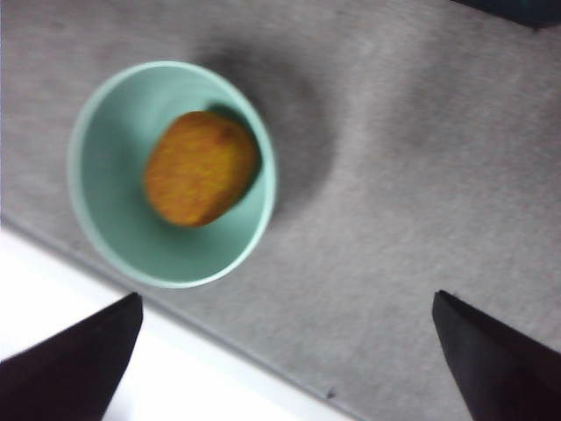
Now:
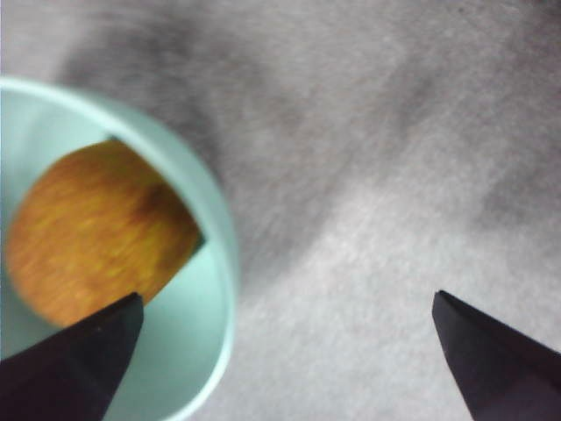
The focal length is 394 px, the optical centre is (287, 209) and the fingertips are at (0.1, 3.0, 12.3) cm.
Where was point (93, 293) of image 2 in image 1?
[193, 188]
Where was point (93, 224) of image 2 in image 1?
[196, 144]
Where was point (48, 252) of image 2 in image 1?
[169, 164]
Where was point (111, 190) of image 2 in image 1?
[207, 126]
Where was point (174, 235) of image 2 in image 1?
[241, 154]
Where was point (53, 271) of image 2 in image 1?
[170, 176]
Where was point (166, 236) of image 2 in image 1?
[236, 153]
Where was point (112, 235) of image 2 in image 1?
[206, 150]
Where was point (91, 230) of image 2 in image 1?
[194, 148]
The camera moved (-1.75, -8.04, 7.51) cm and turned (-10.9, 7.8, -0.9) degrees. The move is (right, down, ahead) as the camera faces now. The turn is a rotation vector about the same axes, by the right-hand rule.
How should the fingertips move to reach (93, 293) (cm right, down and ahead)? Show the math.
Same point in image 1: (193, 188)
Lens distortion: small
Without the rotation = (193, 188) rotated by (10.9, -7.8, 0.9) degrees = (131, 106)
Shift in y = 106 - 293 = -187 px
Pixels from centre = 106 - 209 = -103 px
Depth = (focal length * move down - pixels from centre * move ahead) / shift = (394 * (-8.04) - (-103) * 7.51) / (-187) = (-3167.76 - (-773.53)) / (-187) = -2394.23 / (-187) = 12.8 cm
Right of the camera = (x - centre x) * depth / focal length = (93 - 287) * 12.8 / 394 = -6.3 cm
Down from the camera = (y - centre y) * depth / focal length = (293 - 209) * 12.8 / 394 = 2.7 cm
From the fingertips = (right, down, depth) - fingertips = (-6.3, 2.7, 12.8) - (0.1, 3.0, 12.3) = (-6.4, -0.3, 0.5) cm
Would closing now pinch that exact spot? no
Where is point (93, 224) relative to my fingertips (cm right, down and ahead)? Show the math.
Same point in image 1: (196, 144)
Lens distortion: small
Without the rotation = (196, 144) rotated by (10.9, -7.8, 0.9) degrees = (132, 57)
Shift in y = 57 - 224 = -167 px
Pixels from centre = 57 - 209 = -152 px
Depth = (focal length * move down - pixels from centre * move ahead) / shift = (394 * (-8.04) - (-152) * 7.51) / (-167) = (-3167.76 - (-1141.52)) / (-167) = -2026.24 / (-167) = 12.1 cm
Right of the camera = (x - centre x) * depth / focal length = (93 - 287) * 12.1 / 394 = -6.0 cm
Down from the camera = (y - centre y) * depth / focal length = (224 - 209) * 12.1 / 394 = 0.5 cm
From the fingertips = (right, down, depth) - fingertips = (-6.0, 0.5, 12.1) - (0.1, 3.0, 12.3) = (-6.1, -2.5, -0.2) cm
Would closing now pinch that exact spot? no
